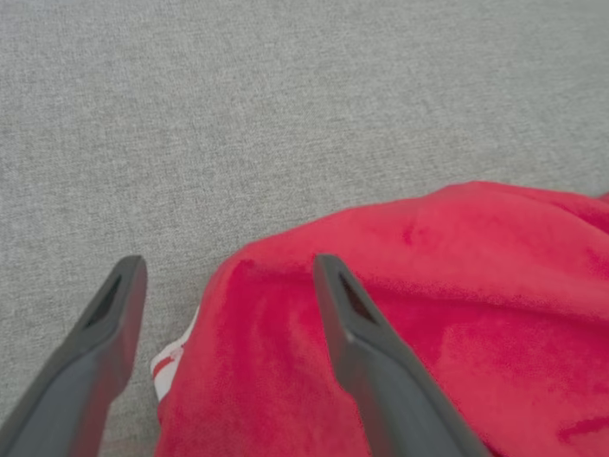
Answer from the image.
For this image, determine the depth of pixel 106,336. In millimeters, please. A rough figure will do.
Around 74 millimetres
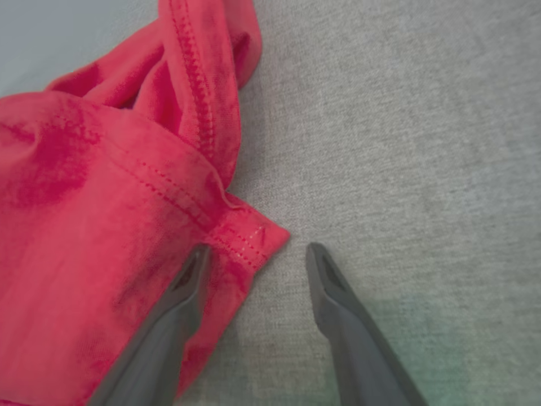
For this image, determine the depth of pixel 39,132. In millimeters, please. A rough figure will do.
Around 106 millimetres
